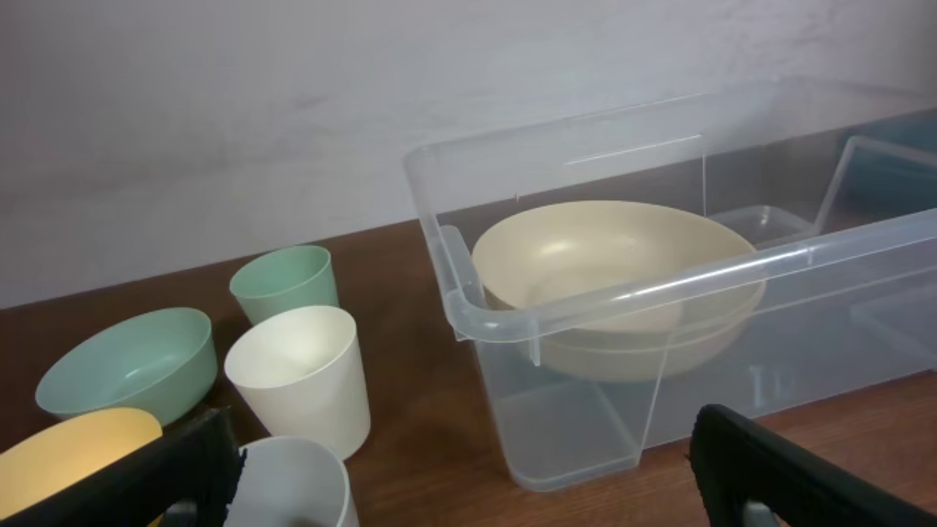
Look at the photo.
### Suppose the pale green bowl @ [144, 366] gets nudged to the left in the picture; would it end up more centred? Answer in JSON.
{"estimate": "no"}

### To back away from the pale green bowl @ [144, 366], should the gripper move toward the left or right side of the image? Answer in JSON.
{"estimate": "right"}

